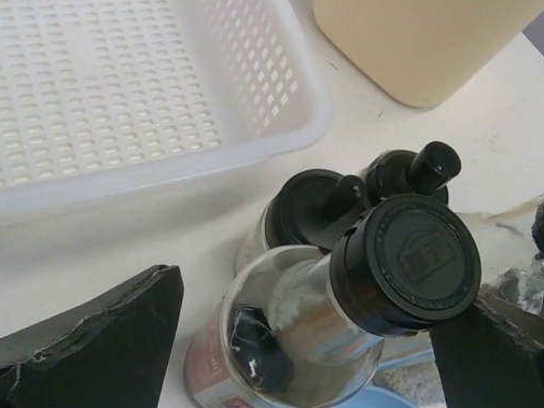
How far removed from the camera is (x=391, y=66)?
445 millimetres

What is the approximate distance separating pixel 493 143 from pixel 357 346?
0.425 m

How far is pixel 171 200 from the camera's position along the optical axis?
0.366 m

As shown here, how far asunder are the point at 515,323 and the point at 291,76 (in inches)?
10.41

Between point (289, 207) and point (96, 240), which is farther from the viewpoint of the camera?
point (96, 240)

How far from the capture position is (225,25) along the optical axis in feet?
1.275

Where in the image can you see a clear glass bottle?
(305,333)

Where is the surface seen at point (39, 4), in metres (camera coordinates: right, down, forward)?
(-0.193, -0.166, 0.407)

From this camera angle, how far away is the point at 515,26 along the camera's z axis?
374 mm

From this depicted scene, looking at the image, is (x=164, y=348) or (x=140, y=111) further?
(x=140, y=111)

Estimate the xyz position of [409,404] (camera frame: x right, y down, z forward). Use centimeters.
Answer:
(9.7, 14.0, 31.6)

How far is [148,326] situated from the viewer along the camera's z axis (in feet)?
0.398

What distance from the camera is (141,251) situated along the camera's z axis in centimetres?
34.4

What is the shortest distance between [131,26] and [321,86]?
8.10 inches

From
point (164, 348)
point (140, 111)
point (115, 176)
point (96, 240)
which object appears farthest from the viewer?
point (140, 111)

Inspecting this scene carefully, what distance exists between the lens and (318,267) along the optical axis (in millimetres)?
135

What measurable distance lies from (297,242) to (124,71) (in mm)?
238

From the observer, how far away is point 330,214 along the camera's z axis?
0.262 m
